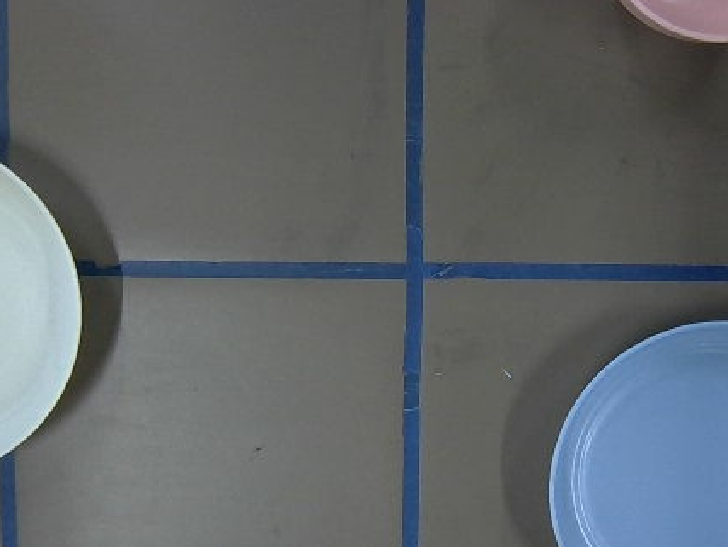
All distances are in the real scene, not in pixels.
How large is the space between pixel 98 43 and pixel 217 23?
71 mm

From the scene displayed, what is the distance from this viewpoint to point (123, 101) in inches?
18.82

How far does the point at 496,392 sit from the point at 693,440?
12.3cm

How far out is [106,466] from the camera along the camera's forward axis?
48.8cm

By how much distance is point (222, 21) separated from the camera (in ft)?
1.55

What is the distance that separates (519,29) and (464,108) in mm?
55

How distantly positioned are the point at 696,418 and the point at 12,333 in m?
0.41

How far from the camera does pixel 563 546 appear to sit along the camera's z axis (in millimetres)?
459

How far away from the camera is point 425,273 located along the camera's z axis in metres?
0.47

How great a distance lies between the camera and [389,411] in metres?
0.48

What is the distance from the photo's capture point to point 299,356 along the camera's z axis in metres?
0.48

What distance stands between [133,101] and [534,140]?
0.24 metres

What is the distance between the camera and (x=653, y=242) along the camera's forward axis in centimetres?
46.8

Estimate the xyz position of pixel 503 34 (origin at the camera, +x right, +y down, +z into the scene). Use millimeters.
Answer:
(82, -140, 466)

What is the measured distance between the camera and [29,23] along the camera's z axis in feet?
1.57

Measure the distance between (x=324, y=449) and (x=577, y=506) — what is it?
158 mm

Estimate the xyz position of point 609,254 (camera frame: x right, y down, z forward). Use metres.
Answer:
(0.147, -0.011, 0.470)

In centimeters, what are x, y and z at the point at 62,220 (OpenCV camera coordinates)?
(-17.8, -3.1, 48.2)
